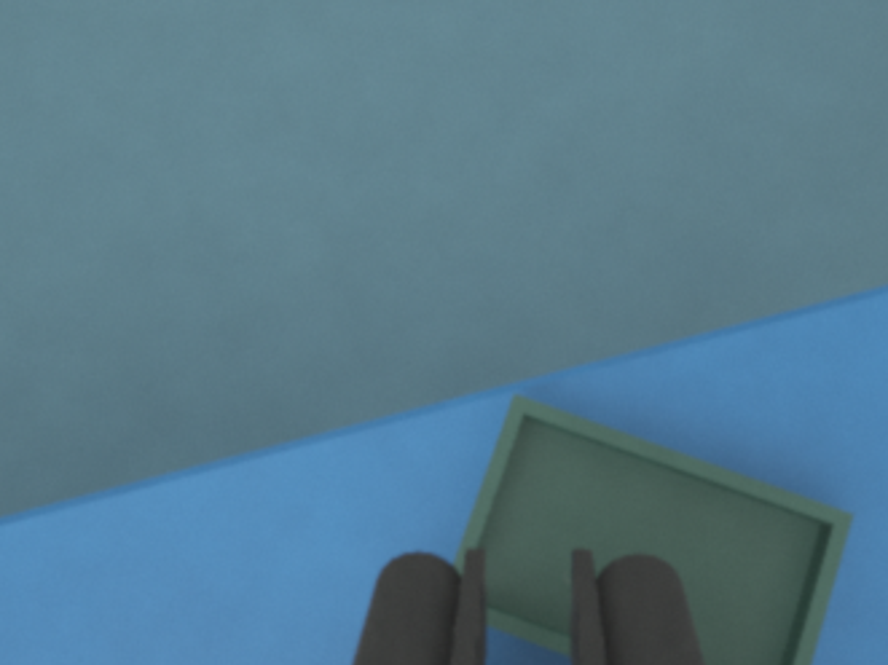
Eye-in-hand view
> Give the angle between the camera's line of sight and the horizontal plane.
Roughly 79°
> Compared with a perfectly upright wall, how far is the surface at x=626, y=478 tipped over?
Roughly 90°
